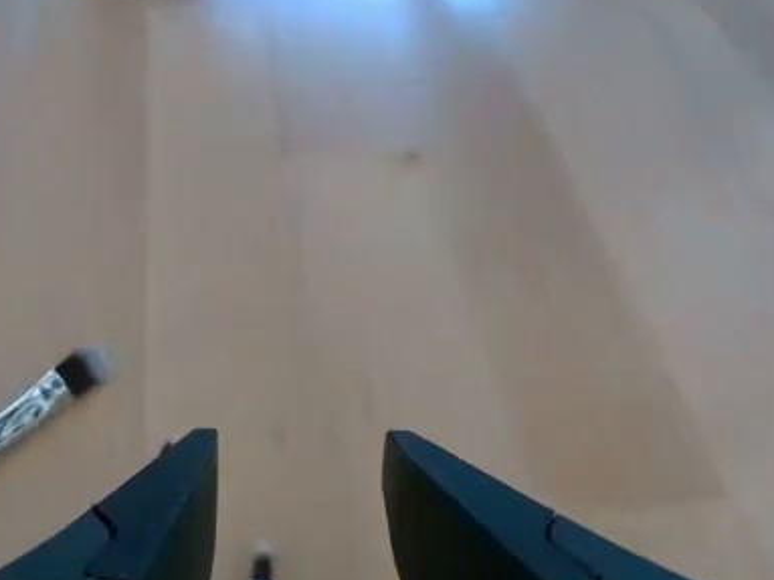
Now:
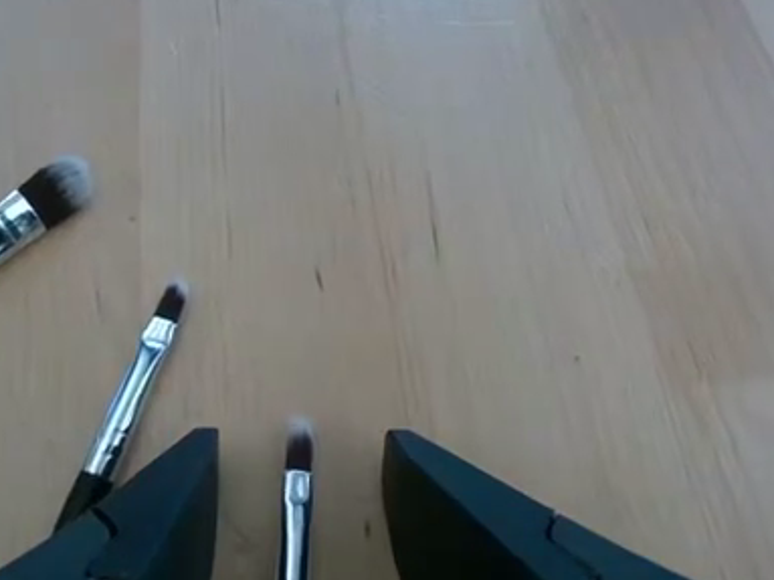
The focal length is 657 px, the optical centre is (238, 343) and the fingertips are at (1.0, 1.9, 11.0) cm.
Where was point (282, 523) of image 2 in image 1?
out of view
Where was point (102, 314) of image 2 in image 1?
[112, 466]
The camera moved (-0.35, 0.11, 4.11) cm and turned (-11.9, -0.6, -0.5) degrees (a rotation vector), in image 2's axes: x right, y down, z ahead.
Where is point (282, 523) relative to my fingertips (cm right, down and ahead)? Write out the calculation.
In image 1: out of view, so can't triangulate
Estimated depth ~ 10.0 cm
Right of the camera = (x - centre x) * depth / focal length = (282 - 238) * 10.0 / 657 = 0.7 cm
Down from the camera = (y - centre y) * depth / focal length = (523 - 343) * 10.0 / 657 = 2.7 cm
From the fingertips = (right, down, depth) - fingertips = (0.7, 2.7, 10.0) - (1.0, 1.9, 11.0) = (-0.3, 0.8, -1.0) cm
If I closed now, would that point be between the fingertips? yes
